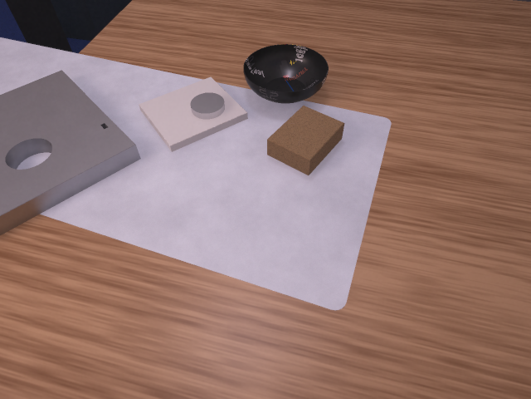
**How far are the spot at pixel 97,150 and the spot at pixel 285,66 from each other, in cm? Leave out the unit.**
29

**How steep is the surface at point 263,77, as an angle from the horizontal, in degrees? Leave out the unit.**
34

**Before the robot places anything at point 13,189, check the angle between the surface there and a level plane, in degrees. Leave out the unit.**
0

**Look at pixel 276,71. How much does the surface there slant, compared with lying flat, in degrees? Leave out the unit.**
34

